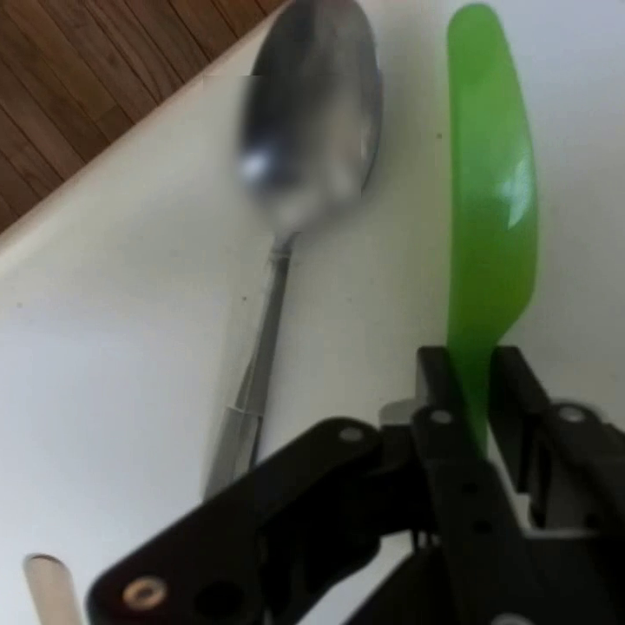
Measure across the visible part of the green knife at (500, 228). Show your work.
Actual span ≈ 2.1 cm
Endpoints: (450, 228), (537, 228)
Span in pixels = 537 - 450 = 87 px
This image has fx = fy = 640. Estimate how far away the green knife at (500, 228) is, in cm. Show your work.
Distance from the camera = focal length × actual span / span in pixels = 640 × 2.1 / 87 = 15.4 cm
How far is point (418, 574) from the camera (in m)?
0.088
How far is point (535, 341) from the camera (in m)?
0.185
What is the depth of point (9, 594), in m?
0.249
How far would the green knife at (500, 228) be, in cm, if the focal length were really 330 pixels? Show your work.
Distance from the camera = focal length × actual span / span in pixels = 330 × 2.1 / 87 = 8.0 cm
